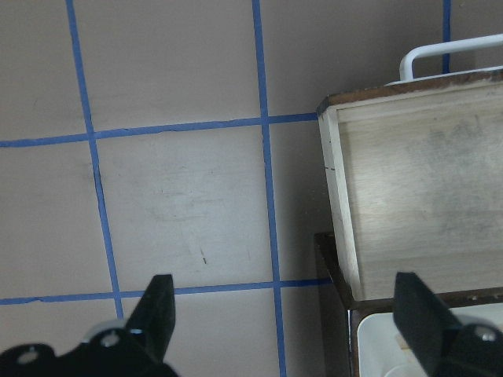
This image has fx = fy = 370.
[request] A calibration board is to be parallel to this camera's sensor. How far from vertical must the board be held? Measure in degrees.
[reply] 79
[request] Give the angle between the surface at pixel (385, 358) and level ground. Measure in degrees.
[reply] 90
